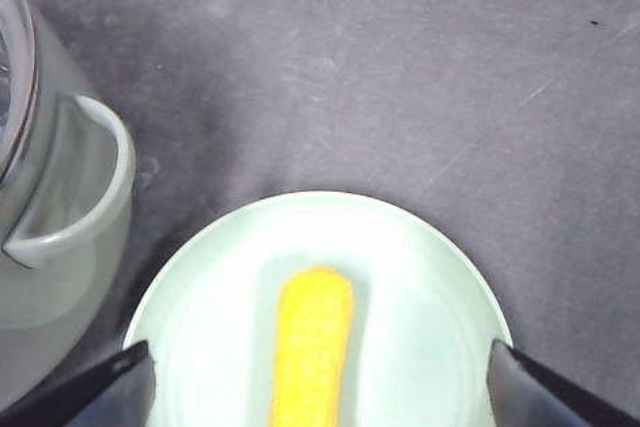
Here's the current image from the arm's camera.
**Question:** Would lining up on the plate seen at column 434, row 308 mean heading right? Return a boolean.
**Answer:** true

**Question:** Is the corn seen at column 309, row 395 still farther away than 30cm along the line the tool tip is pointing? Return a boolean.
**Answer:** false

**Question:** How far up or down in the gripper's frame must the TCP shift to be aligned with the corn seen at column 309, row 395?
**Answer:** down: 10.4cm

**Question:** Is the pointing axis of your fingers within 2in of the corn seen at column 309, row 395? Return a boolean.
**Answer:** false

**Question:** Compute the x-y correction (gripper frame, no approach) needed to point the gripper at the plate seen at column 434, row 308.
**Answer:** right: 6.3cm and down: 8.8cm

